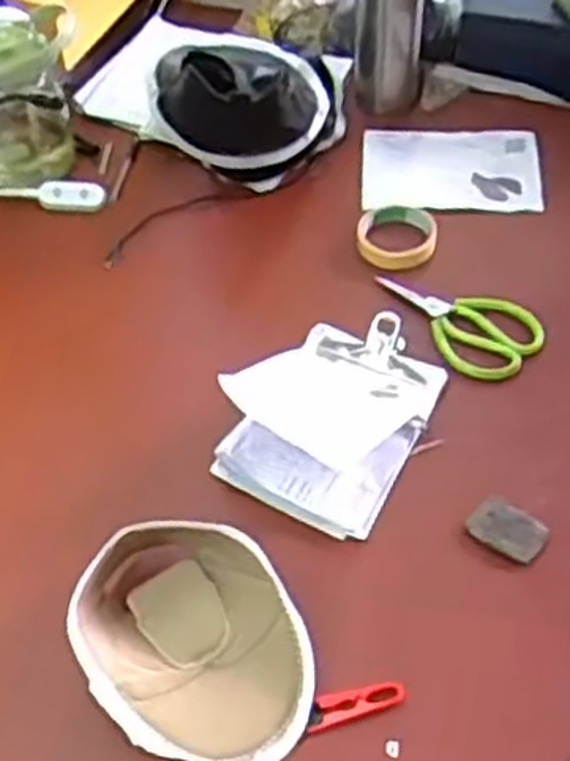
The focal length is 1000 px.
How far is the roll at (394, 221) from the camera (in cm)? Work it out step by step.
Edges: (355, 238), (437, 238)
Physical size ≈ 9.3 cm
Size in pixels = 437 − 355 = 82 px
Depth = focal length × physical size / size in pixels = 1000 × 9.3 / 82 = 113.4 cm
